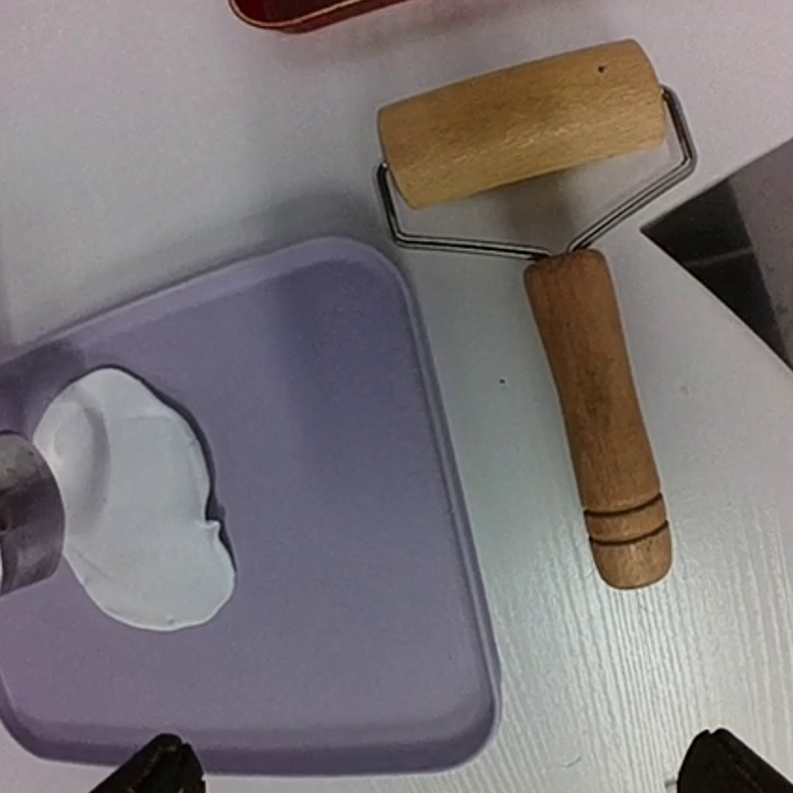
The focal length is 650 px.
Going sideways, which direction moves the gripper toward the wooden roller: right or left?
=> right
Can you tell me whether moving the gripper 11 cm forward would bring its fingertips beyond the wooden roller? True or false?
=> false
